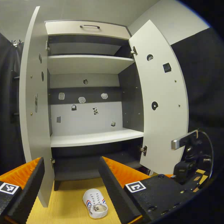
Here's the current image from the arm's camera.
> How far away from the viewer does pixel (21,36) sit? Answer in centimetres.
78.3 centimeters
> Depth order question: does pixel (145,34) come after pixel (76,101) going away from the camera? (yes/no)
no
> Please compute the straight-line distance between pixel (37,55) and pixel (43,54). Answer in centimetres.
10.3 centimeters
> Estimate the distance from the camera to pixel (75,70). Answer in centimetres.
64.4 centimeters
> Less than 13 centimeters between the lens and pixel (43,54)? (yes/no)
no
> Which object, pixel (37,55) or pixel (158,159), has more distance to the camera?
pixel (158,159)
